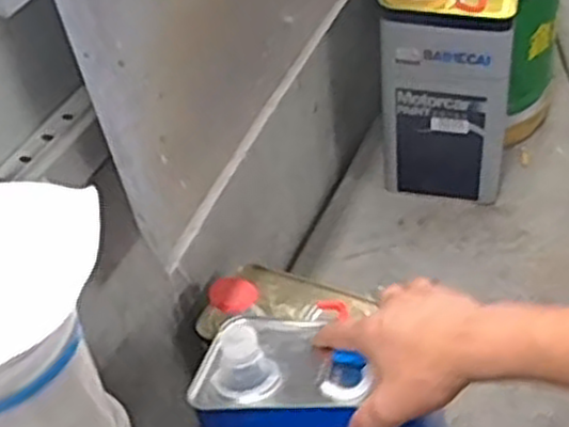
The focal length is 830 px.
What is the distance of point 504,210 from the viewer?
1.195 metres

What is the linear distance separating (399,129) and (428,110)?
2.22 inches

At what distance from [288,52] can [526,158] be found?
57.1 centimetres

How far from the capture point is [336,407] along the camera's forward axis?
1.876 feet

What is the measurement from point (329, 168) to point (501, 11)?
358mm

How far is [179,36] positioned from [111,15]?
0.290 ft

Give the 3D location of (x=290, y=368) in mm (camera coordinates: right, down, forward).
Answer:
(6, 117, 622)

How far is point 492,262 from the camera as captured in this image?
3.724 feet

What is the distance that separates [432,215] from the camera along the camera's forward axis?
47.01 inches

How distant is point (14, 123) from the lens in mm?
587

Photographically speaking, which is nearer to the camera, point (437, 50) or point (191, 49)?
point (191, 49)

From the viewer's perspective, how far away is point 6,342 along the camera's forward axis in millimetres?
371

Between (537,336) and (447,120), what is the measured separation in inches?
27.04

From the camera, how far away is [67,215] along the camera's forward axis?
0.395 meters

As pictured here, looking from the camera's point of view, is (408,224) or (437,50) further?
(408,224)

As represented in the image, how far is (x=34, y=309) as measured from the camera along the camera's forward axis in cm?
37.8

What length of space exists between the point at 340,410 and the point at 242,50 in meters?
0.347

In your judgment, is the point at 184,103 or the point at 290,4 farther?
the point at 290,4

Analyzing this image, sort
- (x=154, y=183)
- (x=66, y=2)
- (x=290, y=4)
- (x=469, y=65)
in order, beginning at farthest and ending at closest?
(x=469, y=65)
(x=290, y=4)
(x=154, y=183)
(x=66, y=2)

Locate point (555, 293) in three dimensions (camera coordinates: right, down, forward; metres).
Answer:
(0.375, 0.109, 1.098)

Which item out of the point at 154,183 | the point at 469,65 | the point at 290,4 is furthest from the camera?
the point at 469,65

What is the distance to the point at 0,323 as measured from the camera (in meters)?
0.375

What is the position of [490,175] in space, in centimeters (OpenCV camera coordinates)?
(30.9, -5.8, 121.3)
